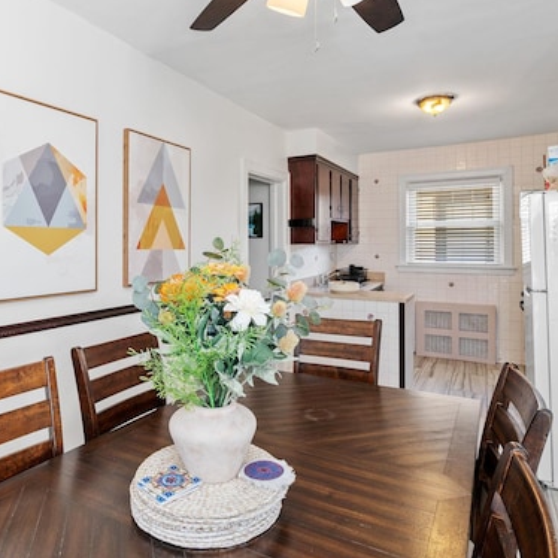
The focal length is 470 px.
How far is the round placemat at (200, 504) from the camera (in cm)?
96.2
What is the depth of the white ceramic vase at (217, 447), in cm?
106.2
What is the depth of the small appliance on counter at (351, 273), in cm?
568.0
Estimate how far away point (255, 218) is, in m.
4.703
